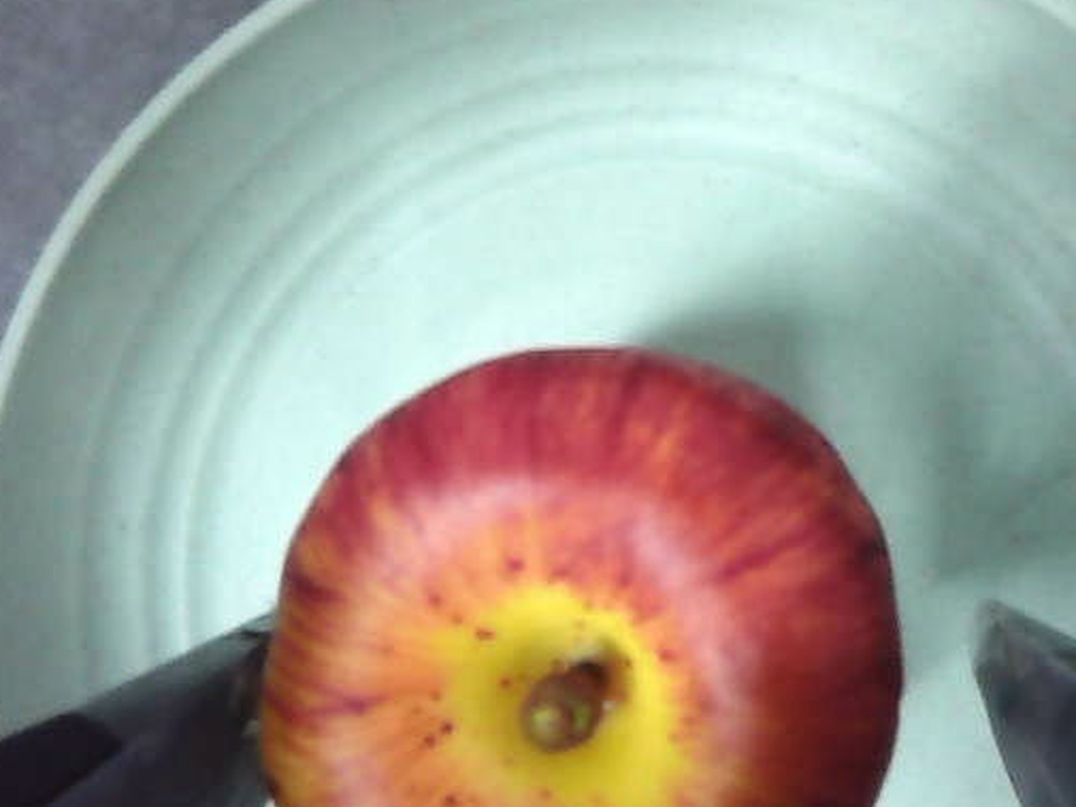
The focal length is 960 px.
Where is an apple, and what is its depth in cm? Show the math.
Location: (582, 656)
Opposite edges: (271, 651), (898, 651)
Size in the image = 898 - 271 = 627 px
True size ≈ 6.2 cm
Depth = focal length × true size / size in the image = 960 × 6.2 / 627 = 9.5 cm
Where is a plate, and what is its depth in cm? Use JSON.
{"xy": [868, 173], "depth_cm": 13.6}
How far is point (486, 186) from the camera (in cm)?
14.9
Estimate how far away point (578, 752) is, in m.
0.089
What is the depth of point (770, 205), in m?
0.142
